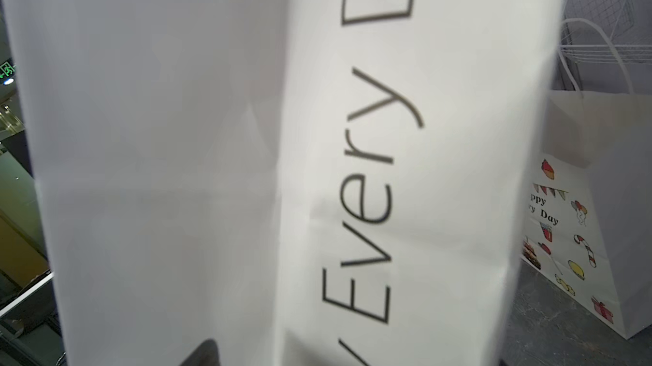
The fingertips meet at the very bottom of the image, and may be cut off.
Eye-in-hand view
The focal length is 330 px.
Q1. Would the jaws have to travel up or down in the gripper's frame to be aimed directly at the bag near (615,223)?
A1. The gripper should go down.

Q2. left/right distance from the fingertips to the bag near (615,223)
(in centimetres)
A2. 32.2 cm right.

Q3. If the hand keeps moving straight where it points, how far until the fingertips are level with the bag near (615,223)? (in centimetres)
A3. That'd be 25.9 cm.

